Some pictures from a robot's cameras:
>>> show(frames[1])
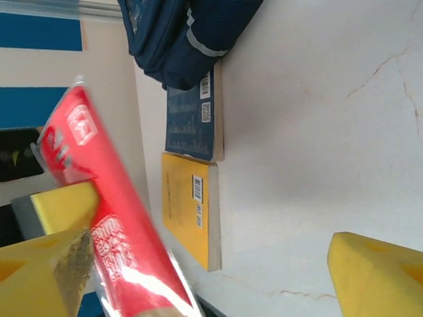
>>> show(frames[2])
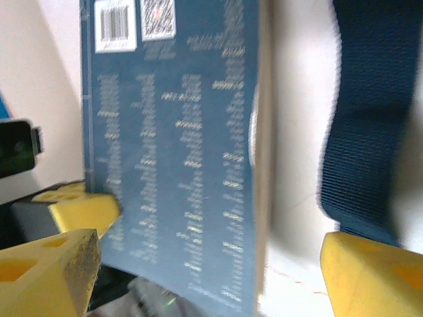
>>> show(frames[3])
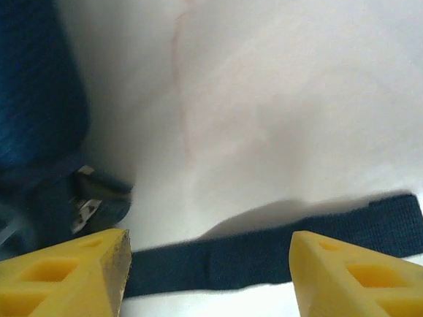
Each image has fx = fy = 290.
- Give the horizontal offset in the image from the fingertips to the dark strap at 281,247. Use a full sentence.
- For the fingers to line up with the dark strap at 281,247, the hand should shift 33 mm right.
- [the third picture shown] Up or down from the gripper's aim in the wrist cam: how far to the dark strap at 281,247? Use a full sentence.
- From the hand camera's perspective, the dark strap at 281,247 is offset from the gripper centerline by 31 mm down.
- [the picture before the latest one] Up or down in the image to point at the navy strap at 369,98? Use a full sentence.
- Seen from the hand camera, aiming at the navy strap at 369,98 calls for a shift up.
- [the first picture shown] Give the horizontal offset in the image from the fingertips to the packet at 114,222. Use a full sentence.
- To be in line with the packet at 114,222, the fingertips should slide 58 mm left.
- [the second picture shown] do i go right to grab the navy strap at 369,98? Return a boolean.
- true
